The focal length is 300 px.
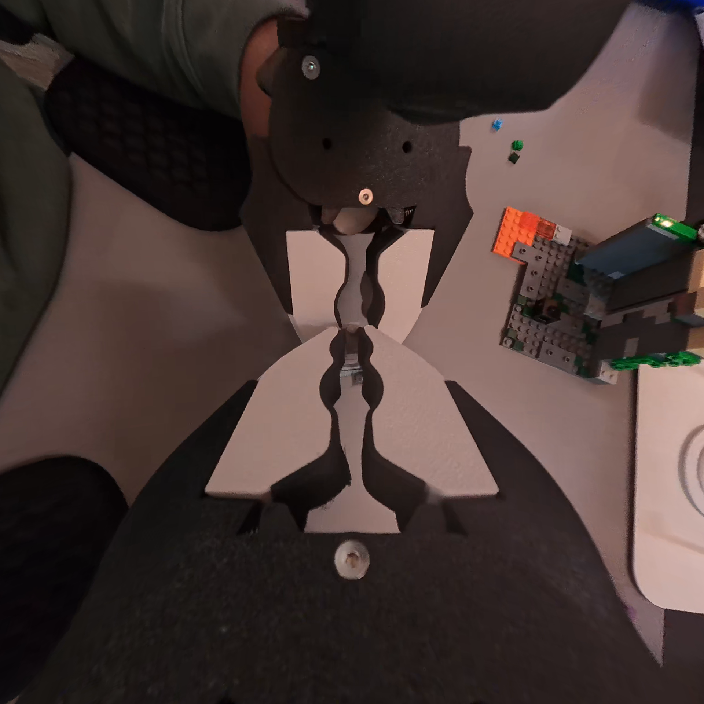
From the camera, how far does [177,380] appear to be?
226 millimetres

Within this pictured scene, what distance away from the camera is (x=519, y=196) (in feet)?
0.929

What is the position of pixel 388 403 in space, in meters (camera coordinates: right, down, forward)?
(0.011, 0.015, 0.087)

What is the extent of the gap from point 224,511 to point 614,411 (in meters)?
0.330

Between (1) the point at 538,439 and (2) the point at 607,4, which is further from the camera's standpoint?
(1) the point at 538,439

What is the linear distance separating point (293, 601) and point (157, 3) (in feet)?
0.957

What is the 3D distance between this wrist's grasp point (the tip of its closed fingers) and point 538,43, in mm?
112

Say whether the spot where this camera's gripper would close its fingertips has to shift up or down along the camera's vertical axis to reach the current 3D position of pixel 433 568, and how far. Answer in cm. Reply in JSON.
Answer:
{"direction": "down", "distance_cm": 4.4}

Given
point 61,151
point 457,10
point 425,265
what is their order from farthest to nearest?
point 61,151, point 425,265, point 457,10

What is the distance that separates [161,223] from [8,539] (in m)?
0.235

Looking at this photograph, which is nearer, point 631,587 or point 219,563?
point 219,563

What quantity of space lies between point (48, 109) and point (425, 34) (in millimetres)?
339

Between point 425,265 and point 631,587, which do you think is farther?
point 631,587

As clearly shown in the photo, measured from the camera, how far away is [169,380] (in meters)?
0.225

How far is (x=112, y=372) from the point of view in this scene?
0.221 metres

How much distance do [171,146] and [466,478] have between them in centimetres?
30.1

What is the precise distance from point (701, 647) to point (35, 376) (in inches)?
22.20

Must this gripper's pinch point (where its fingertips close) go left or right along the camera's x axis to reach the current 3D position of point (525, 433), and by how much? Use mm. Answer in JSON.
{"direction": "right", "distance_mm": 148}

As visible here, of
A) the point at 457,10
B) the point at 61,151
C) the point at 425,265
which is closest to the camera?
the point at 457,10

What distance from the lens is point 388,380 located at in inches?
3.76

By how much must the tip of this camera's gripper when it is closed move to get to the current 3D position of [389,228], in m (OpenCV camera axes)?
(0.018, -0.052, 0.000)

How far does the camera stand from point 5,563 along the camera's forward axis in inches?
7.11

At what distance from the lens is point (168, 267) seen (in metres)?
0.237

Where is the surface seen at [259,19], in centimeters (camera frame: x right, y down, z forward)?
(-4.1, -14.9, 13.3)

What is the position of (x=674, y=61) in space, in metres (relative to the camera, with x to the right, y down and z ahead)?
(0.360, -0.324, 0.329)

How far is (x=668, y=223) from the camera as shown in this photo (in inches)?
8.11

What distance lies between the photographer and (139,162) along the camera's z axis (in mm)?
226
